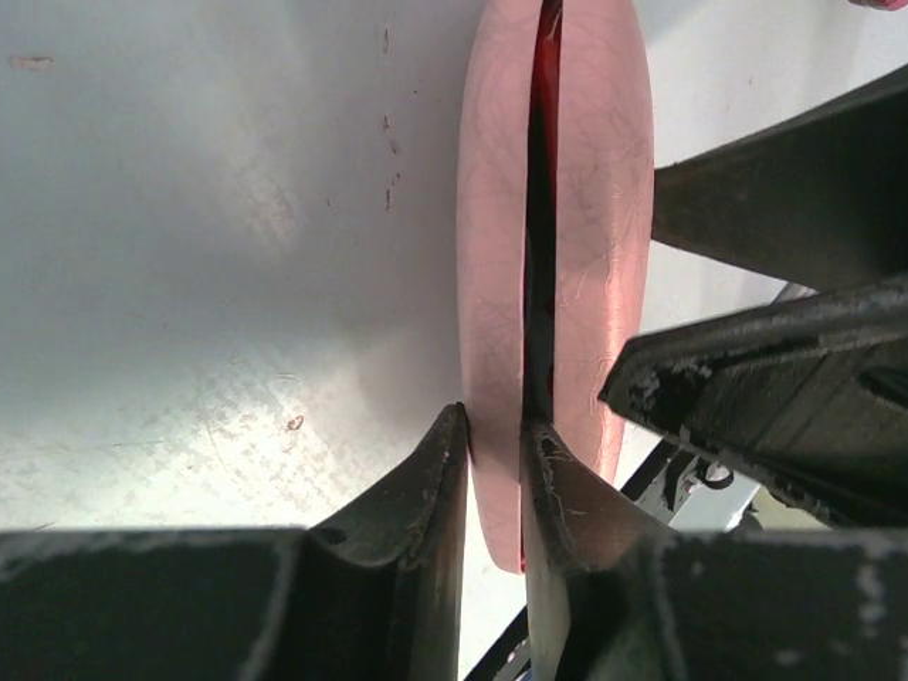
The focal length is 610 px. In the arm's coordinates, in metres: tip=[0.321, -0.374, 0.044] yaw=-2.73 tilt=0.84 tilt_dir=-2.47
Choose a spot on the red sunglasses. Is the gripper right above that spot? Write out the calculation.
Red sunglasses: at (548, 63)
Where the gripper would land: (411, 360)
Offset right in the picture ≈ 0.016 m
Offset up in the picture ≈ 0.078 m
Picture right, in the arm's axes = (cos(yaw), sin(yaw)) = (cos(-2.73), sin(-2.73)) = (-0.916, -0.400)
Picture up, in the arm's axes = (-sin(yaw), cos(yaw)) = (0.400, -0.916)
Move = offset right × picture right + offset up × picture up = 0.016 × (-0.916, -0.400) + 0.078 × (0.400, -0.916) = (0.017, -0.078) m
Target = tip + move = (0.321, -0.374) + (0.017, -0.078) = (0.338, -0.452) m
Distance to move = √(0.017² + (-0.078)²) = 0.080 m
Lined up (within 0.02 m)? 0.080 ≥ 0.02, so no
